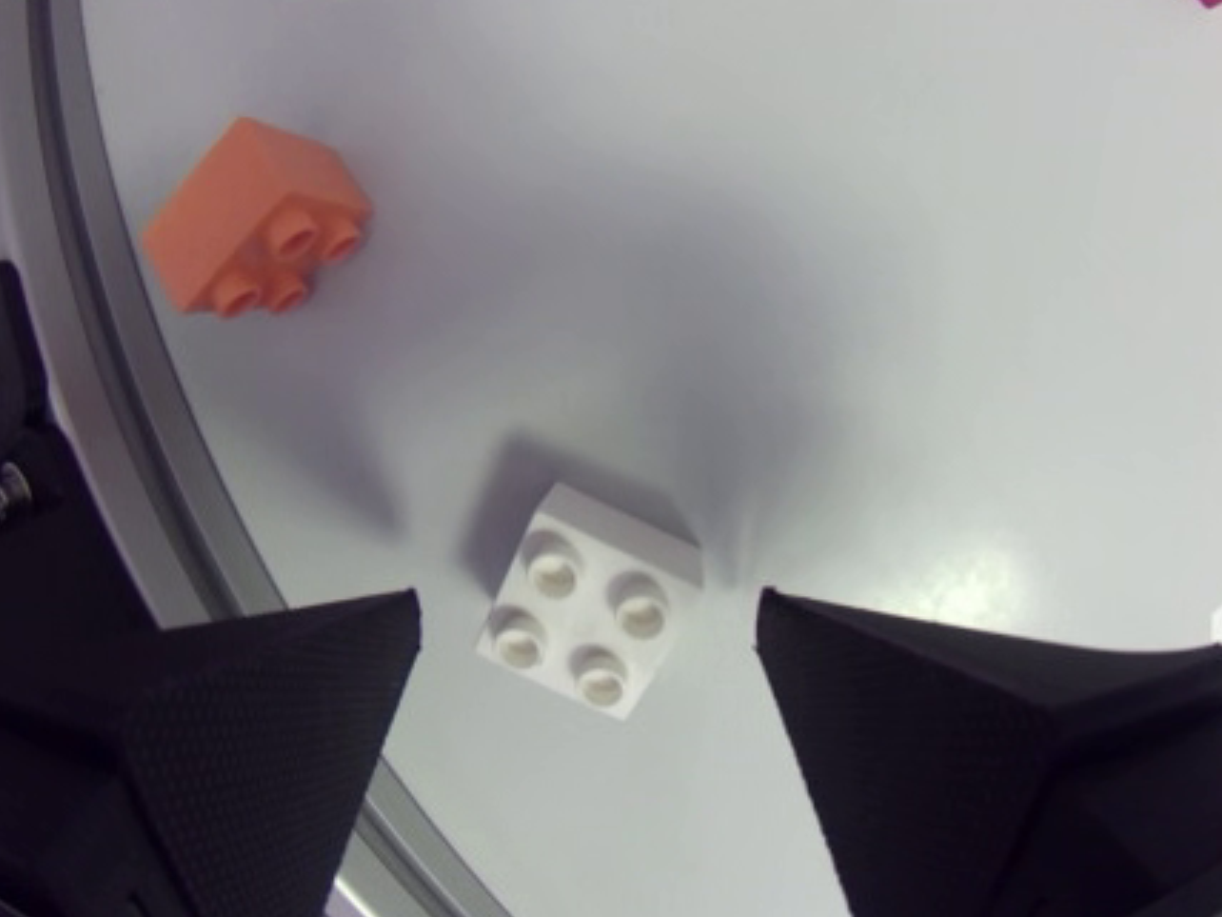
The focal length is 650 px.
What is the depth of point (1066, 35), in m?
0.090
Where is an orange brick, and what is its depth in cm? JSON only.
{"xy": [258, 221], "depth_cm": 9.0}
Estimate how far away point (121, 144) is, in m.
0.124
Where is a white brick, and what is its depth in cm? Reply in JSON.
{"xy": [586, 601], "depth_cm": 10.9}
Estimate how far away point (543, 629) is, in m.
0.111
